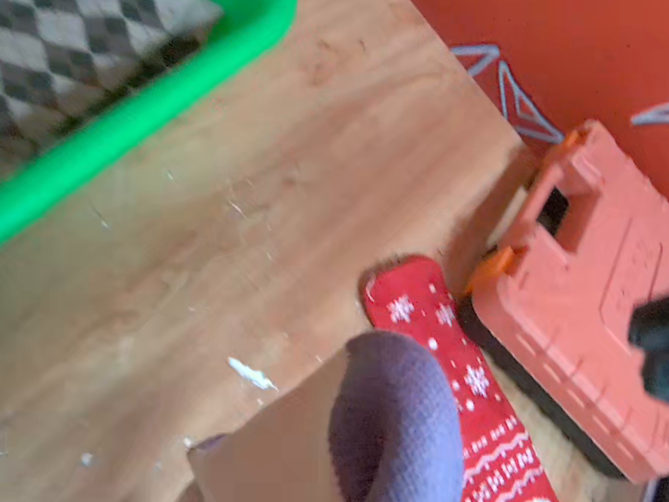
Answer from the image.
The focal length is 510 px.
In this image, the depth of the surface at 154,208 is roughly 317mm.
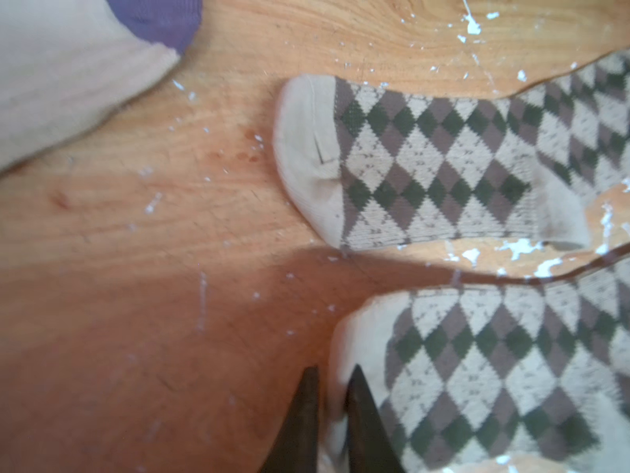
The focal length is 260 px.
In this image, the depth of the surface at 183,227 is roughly 114mm.
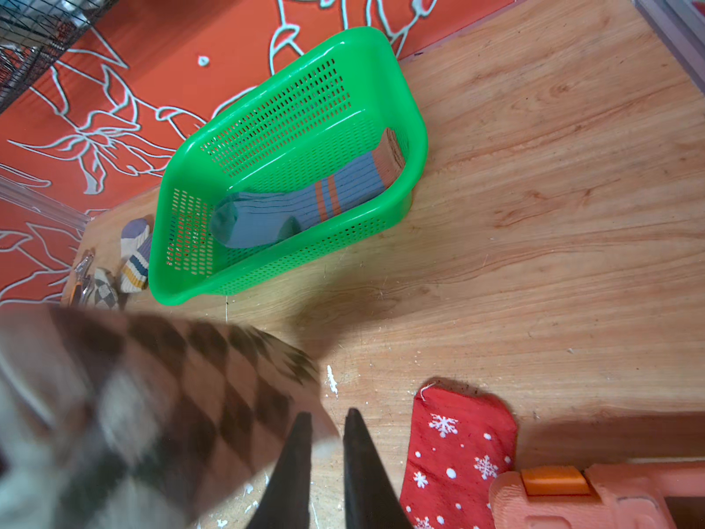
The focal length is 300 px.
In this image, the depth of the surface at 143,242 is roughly 553mm.
